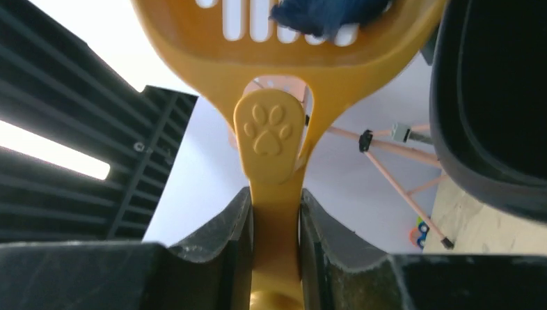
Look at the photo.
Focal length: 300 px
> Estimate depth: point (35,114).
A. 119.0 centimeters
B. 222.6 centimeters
B
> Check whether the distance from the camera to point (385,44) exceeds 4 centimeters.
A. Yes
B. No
A
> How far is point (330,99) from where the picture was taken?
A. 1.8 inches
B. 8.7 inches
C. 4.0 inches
C
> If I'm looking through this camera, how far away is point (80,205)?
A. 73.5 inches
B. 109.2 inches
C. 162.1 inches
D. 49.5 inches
B
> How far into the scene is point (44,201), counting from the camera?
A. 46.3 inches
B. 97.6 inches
B
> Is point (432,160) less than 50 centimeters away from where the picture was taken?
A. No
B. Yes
A
